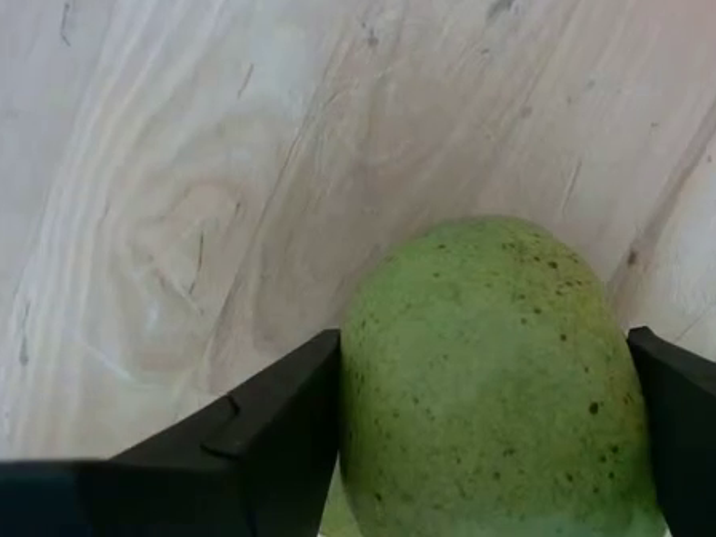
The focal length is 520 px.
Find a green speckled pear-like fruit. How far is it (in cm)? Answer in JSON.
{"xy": [491, 381], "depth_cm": 8.1}
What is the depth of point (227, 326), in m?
0.129
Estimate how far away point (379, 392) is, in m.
0.086
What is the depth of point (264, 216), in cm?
12.3
